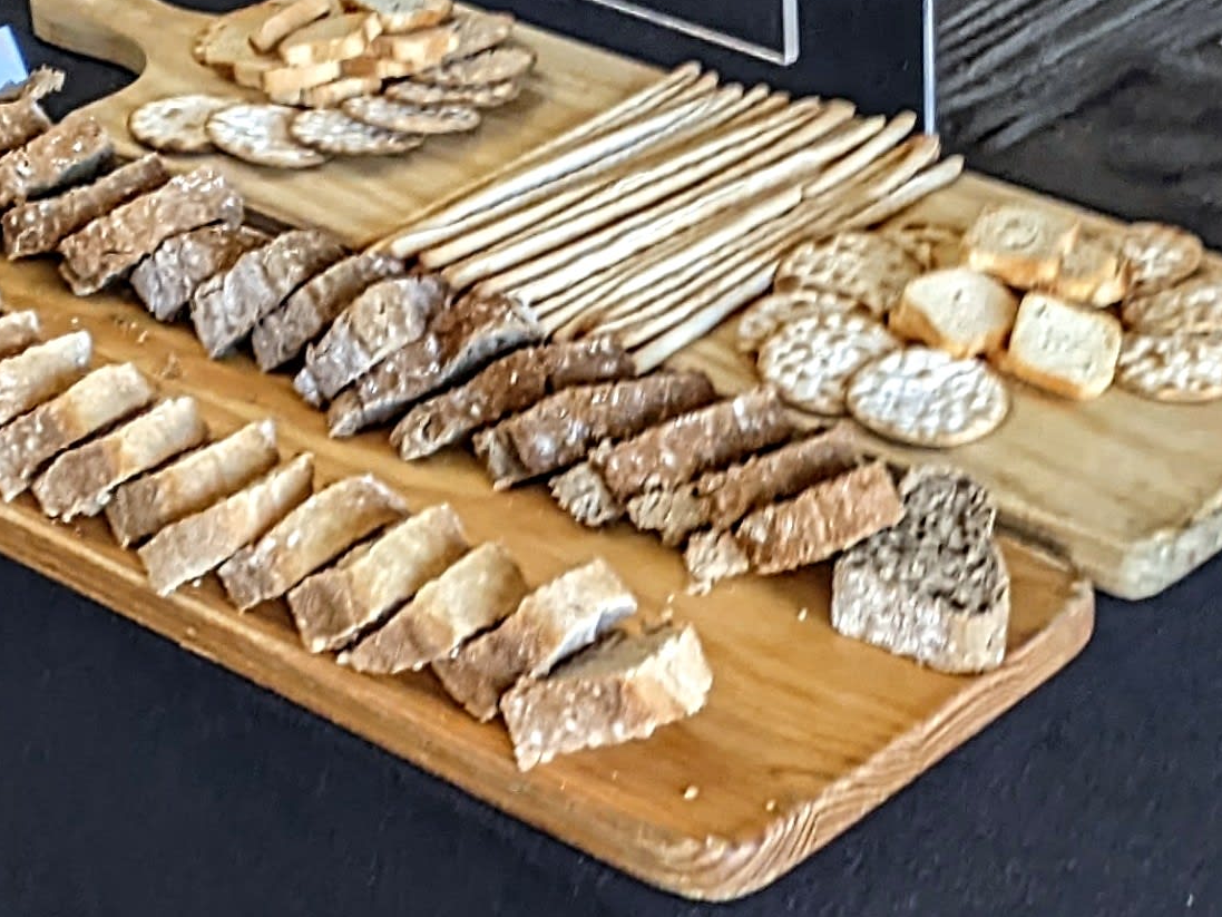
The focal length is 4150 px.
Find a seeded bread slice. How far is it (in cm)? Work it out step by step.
Pixel: (800, 528)
Edge pixels: (692, 572), (897, 487)
Size in pixels = √((897 − 692)² + (572 − 487)²) = 222 px
Physical size ≈ 7.6 cm
Distance from the camera = focal length × physical size / size in pixels = 4150 × 7.6 / 222 = 142.1 cm
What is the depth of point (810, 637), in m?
1.40
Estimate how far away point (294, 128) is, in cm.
169.8
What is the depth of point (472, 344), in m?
1.52
